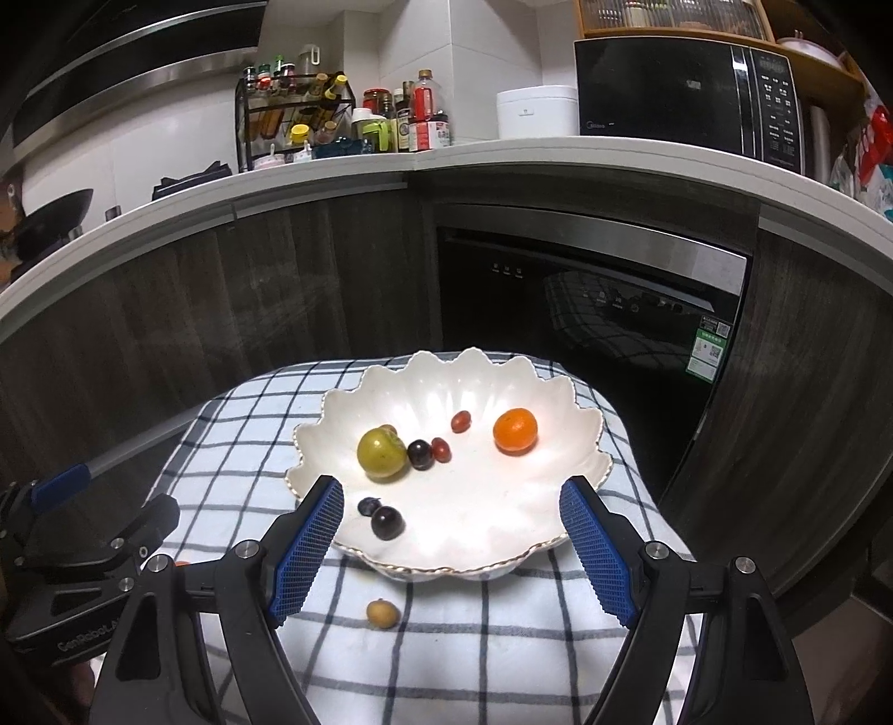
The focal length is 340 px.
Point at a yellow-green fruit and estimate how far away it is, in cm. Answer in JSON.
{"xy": [379, 449], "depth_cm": 30.9}
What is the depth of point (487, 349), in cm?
72.3
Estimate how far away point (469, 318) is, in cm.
72.6
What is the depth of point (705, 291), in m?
0.33
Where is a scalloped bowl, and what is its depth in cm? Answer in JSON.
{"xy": [479, 512], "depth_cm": 29.1}
